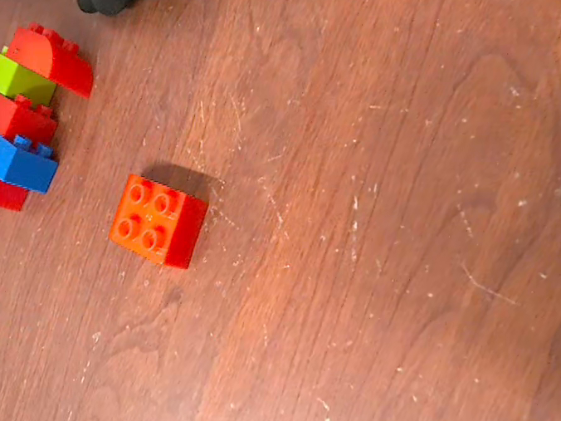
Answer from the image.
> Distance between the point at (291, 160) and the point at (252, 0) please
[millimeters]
approx. 80 mm
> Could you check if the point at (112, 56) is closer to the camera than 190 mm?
no
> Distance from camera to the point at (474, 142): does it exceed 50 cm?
no
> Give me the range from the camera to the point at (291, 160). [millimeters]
approx. 243 mm
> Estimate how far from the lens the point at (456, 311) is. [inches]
approx. 8.1 in
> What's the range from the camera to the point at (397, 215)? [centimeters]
approx. 21.9 cm
